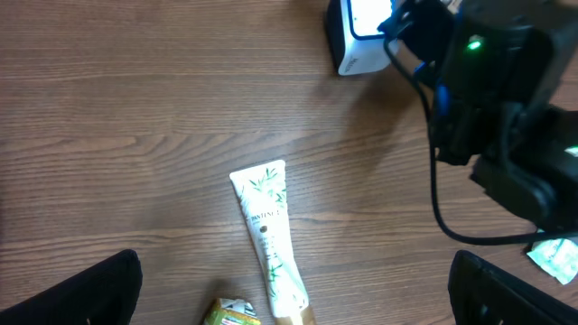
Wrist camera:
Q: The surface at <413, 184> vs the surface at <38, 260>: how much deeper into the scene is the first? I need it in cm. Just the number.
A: 11.5
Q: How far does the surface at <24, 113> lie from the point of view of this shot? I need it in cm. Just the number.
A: 36.4
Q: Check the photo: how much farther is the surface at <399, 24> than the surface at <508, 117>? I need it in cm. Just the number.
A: 9.0
